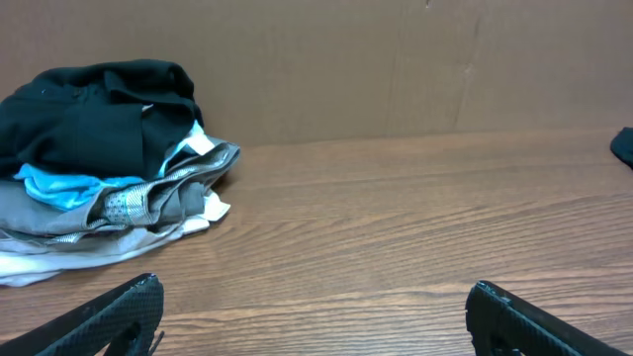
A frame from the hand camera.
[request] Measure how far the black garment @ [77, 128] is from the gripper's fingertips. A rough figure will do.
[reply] 32 centimeters.
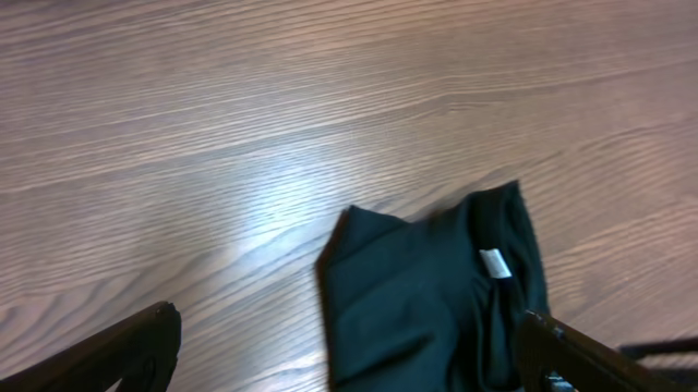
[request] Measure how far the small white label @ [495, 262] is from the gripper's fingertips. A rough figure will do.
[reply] 27 centimeters.
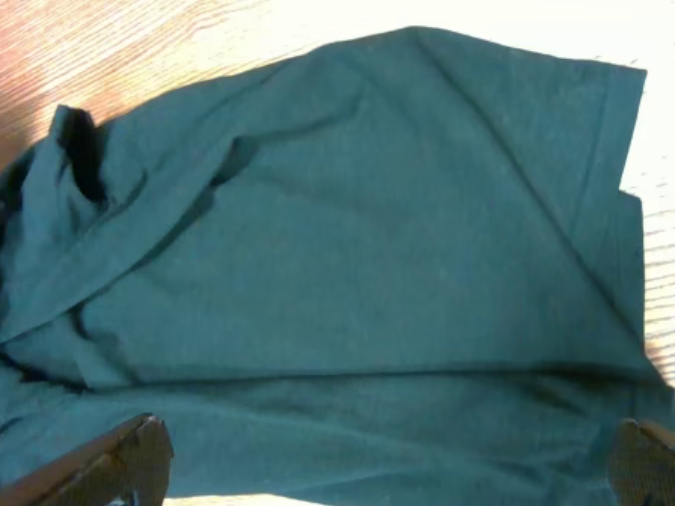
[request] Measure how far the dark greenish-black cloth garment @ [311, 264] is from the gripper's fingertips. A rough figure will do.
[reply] 24 centimeters.
